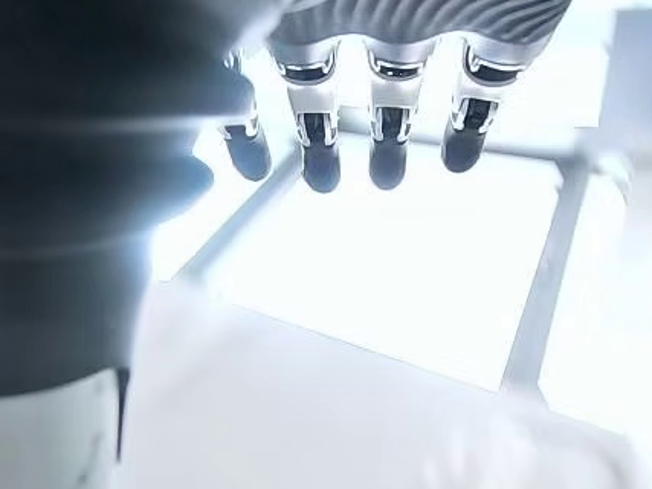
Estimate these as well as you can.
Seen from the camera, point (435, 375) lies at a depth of 0.935 m.
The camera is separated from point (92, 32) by 0.044 m.
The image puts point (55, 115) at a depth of 0.044 m.
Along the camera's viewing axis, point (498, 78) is 0.106 m out.
